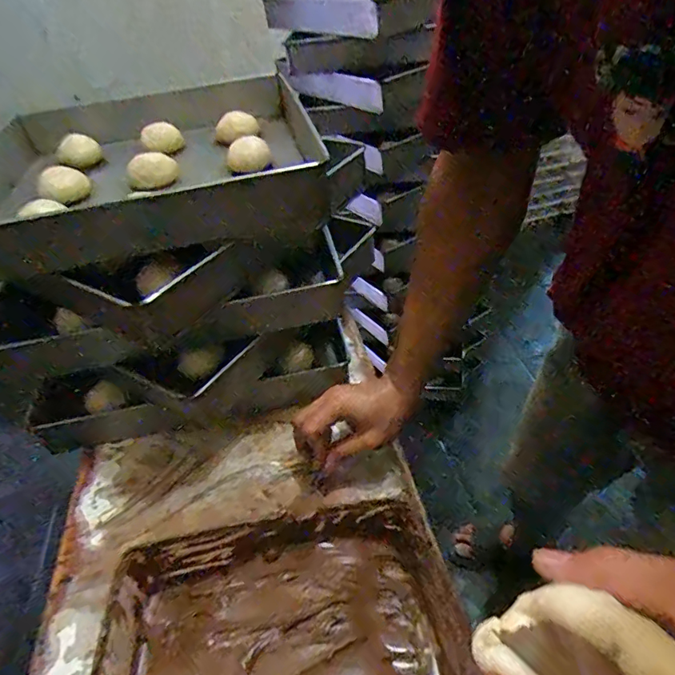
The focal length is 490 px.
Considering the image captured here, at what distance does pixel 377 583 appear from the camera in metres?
0.462

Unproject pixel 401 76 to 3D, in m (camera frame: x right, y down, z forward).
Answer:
(0.127, -0.514, 0.966)

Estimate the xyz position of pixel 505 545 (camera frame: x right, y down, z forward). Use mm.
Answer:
(151, 187, 442)

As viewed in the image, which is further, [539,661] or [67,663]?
[67,663]

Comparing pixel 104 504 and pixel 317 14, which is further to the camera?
pixel 317 14

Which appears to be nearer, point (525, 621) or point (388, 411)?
point (525, 621)

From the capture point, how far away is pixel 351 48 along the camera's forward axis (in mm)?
996

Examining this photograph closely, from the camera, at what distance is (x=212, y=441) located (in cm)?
63.4

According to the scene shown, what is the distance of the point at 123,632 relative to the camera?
1.365ft

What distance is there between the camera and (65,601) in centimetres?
48.8

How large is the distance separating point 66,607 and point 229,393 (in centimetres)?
28.8

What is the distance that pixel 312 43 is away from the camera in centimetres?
97.1

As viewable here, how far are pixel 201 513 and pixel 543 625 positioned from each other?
1.438ft

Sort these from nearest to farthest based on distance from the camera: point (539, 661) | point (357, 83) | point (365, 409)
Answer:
point (539, 661)
point (365, 409)
point (357, 83)

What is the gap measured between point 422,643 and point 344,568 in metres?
0.091

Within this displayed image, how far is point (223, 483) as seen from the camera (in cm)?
58.2

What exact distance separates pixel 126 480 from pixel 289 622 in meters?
0.283

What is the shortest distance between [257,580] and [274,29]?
3.073 ft

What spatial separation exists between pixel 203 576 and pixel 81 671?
0.126 meters

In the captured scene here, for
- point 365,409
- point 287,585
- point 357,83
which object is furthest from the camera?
point 357,83

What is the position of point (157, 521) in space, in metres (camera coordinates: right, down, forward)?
(-0.202, 0.207, 0.551)

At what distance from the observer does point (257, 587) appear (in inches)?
18.04

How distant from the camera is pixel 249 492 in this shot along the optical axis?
570 millimetres
